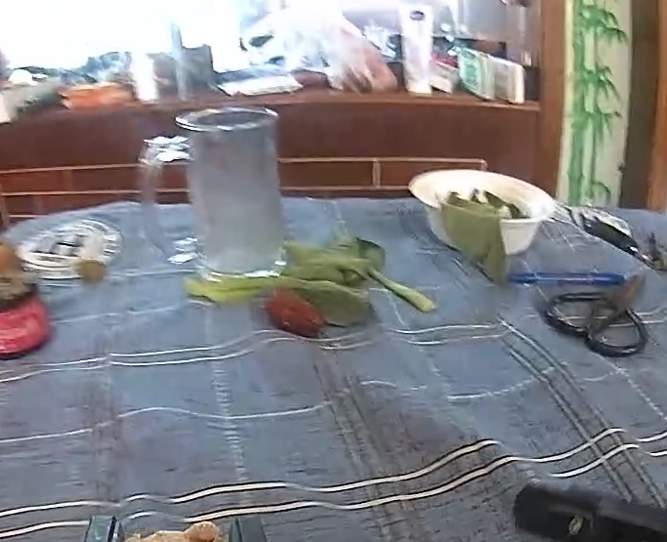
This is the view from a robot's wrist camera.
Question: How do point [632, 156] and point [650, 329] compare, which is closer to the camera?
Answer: point [650, 329]

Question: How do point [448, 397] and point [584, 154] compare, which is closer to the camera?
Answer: point [448, 397]

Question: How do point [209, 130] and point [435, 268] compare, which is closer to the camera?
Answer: point [209, 130]

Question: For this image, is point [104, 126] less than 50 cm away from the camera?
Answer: no

